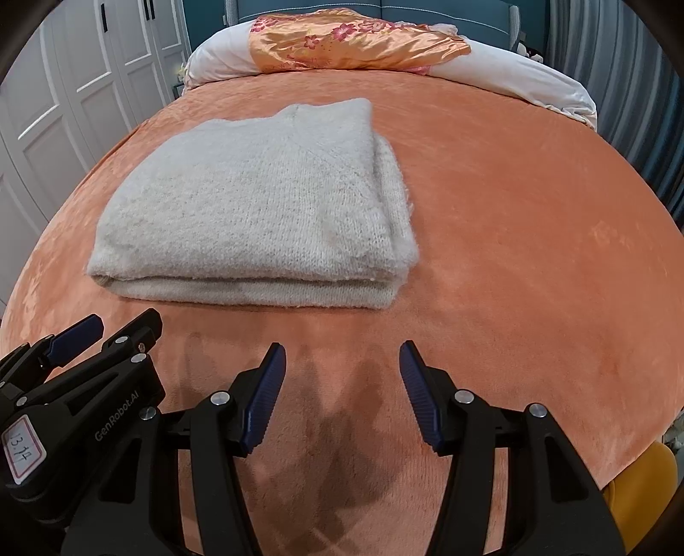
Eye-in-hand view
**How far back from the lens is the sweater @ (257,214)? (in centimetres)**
13.8 cm.

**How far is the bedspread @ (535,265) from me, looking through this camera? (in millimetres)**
177 mm.

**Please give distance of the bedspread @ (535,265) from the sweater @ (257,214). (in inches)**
8.5 in.

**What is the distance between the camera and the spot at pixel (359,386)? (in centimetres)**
13.3 cm.

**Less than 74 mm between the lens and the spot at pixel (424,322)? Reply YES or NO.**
NO.

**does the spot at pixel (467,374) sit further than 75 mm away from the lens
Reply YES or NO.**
YES.

